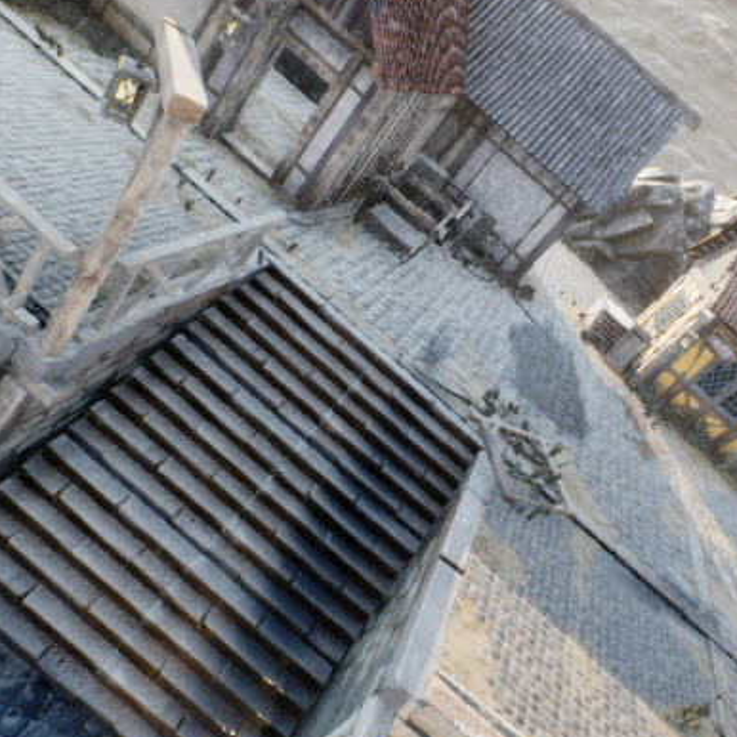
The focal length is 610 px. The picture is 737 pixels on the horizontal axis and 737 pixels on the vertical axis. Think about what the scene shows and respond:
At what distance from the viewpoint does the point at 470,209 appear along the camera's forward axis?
49.6 feet

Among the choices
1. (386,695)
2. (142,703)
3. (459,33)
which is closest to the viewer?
(386,695)

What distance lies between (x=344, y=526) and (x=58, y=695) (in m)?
3.50

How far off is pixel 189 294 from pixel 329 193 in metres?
4.68

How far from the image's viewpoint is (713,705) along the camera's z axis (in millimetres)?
8633

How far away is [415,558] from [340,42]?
8148mm

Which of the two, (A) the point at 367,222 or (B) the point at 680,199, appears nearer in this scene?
(A) the point at 367,222

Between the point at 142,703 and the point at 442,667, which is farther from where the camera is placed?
the point at 142,703

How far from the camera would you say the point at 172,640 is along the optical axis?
8.04 m

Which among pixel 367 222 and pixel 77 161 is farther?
pixel 367 222

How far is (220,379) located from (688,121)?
12.9 meters

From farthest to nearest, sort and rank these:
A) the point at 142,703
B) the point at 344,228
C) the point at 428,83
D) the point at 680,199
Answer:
the point at 680,199 → the point at 344,228 → the point at 428,83 → the point at 142,703

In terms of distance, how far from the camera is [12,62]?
30.2 ft

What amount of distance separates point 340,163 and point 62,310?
614 cm

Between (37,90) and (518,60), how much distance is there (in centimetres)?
1015

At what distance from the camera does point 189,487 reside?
8.53 m

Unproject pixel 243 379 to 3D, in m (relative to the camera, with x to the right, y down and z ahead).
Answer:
(-1.70, 0.09, 9.07)

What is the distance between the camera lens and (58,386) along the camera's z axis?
6.50m

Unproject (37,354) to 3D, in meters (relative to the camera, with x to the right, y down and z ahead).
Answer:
(-3.02, -0.19, 6.22)

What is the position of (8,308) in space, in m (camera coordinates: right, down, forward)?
(-3.26, -0.61, 6.14)

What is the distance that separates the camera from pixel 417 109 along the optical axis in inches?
463

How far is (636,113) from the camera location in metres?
13.8

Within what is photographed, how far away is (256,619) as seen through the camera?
828 cm
